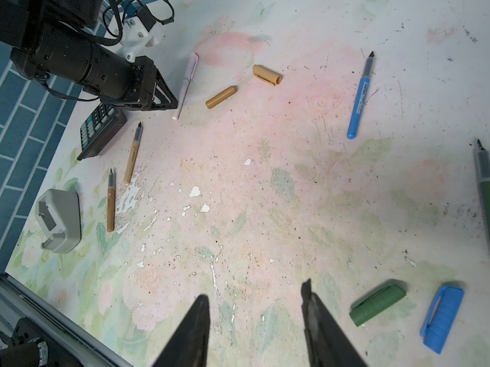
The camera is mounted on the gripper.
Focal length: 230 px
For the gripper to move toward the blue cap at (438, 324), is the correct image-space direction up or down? down
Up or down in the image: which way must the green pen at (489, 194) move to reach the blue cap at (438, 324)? down
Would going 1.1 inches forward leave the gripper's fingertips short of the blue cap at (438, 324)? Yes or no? yes
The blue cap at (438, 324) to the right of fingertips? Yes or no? yes
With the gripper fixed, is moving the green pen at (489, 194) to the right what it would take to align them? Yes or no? no
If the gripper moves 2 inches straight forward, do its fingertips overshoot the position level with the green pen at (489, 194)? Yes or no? no
